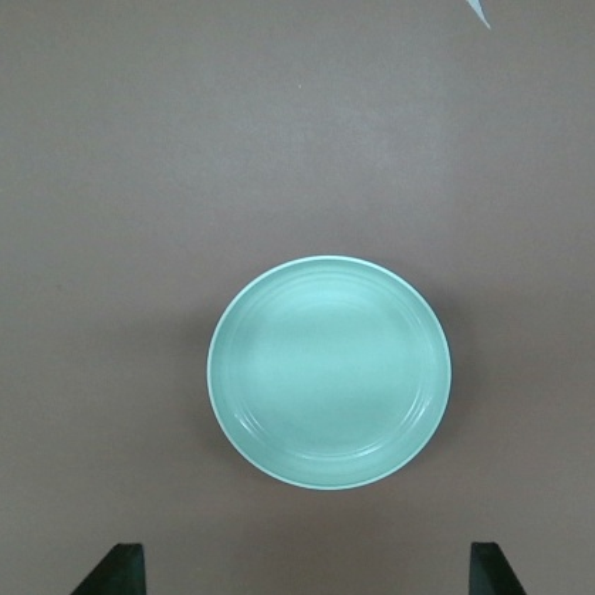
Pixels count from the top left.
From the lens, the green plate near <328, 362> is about 47 centimeters away.
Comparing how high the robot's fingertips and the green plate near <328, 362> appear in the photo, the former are lower.
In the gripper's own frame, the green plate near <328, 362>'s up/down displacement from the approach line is 2 centimeters up.
